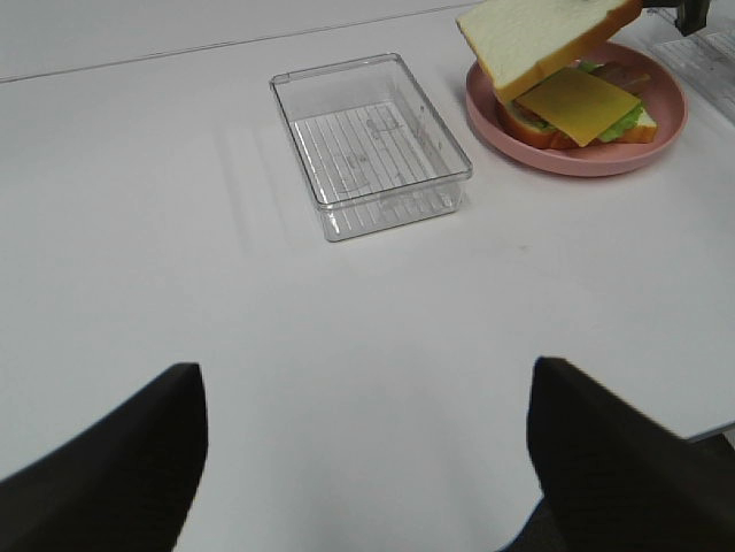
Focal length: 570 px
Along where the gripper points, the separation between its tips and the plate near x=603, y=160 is 38.9 cm.
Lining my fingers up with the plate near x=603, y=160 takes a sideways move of 21.3 cm right.
